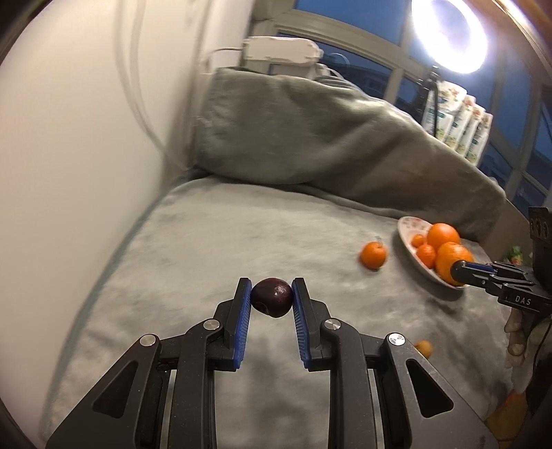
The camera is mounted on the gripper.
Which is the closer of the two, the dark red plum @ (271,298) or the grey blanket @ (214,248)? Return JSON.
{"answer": "dark red plum"}
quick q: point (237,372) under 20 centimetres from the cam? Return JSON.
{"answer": true}
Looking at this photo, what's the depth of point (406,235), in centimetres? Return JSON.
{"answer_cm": 31.2}
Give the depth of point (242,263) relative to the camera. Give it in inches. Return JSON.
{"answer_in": 8.6}
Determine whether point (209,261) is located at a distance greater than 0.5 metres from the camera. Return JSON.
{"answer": false}
